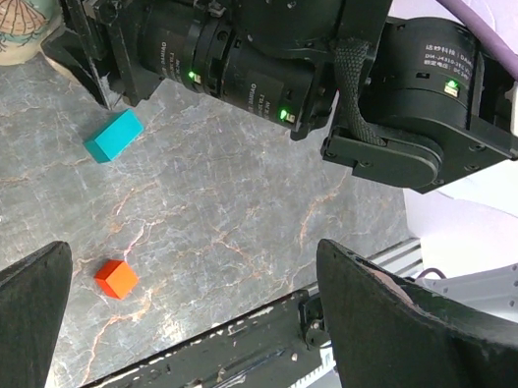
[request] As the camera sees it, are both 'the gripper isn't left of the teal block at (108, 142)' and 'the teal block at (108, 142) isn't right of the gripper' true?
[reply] yes
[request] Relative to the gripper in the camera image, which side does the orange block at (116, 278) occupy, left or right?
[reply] left
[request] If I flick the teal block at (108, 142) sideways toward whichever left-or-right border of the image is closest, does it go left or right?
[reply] left
